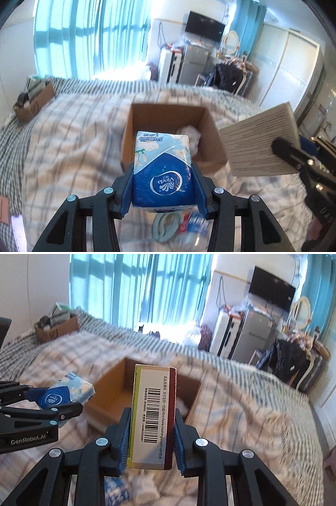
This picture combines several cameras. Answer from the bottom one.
Question: Which has the lower depth value, the medicine box @ (154, 417) or the tissue pack @ (75, 390)?
Answer: the medicine box

Question: Please check if the medicine box @ (154, 417)'s width goes beyond 0.06 m.
Answer: no

